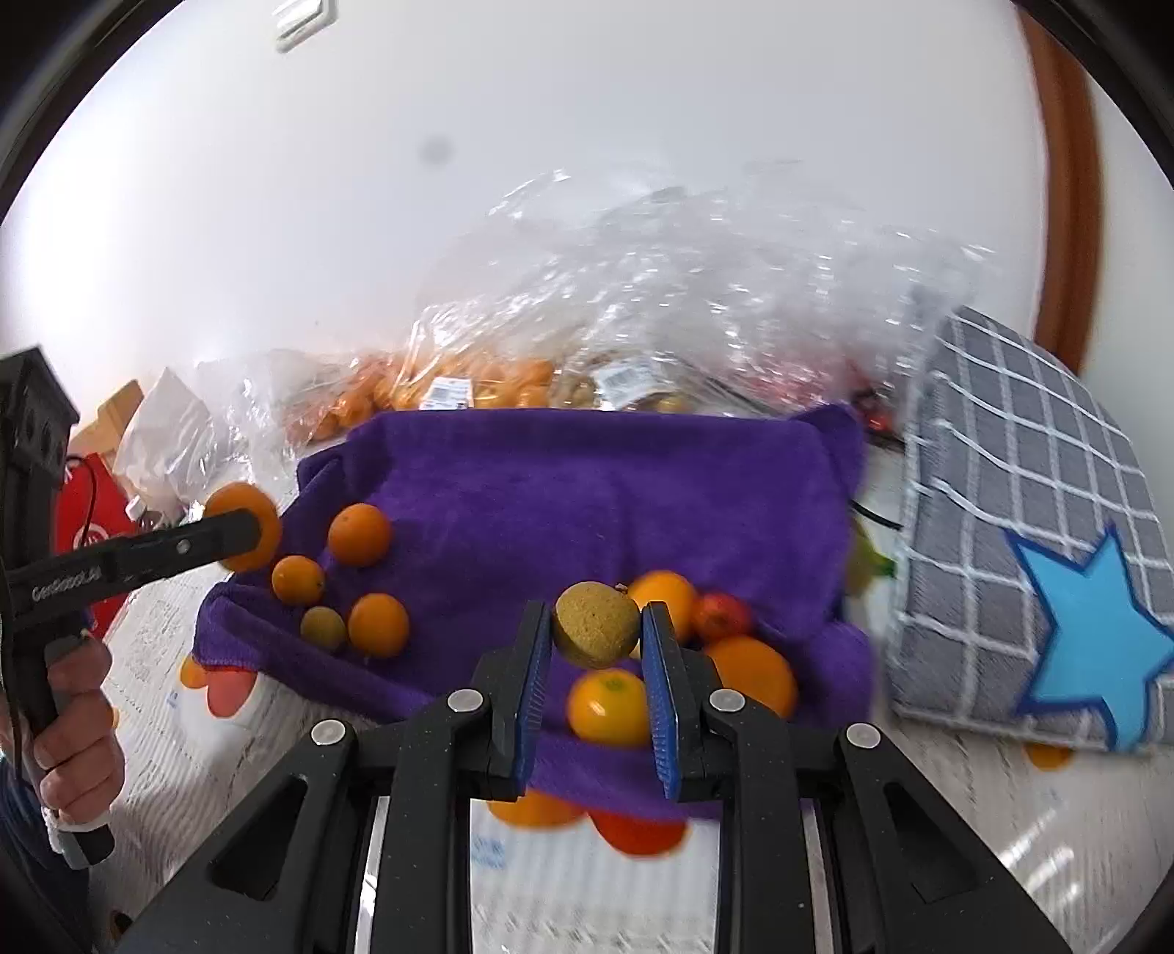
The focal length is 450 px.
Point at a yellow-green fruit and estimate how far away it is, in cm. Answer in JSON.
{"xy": [596, 621], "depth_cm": 11.2}
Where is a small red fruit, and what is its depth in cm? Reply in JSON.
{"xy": [719, 614], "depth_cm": 17.1}
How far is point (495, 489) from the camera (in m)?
0.297
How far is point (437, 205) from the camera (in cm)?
36.6
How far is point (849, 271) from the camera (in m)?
0.217
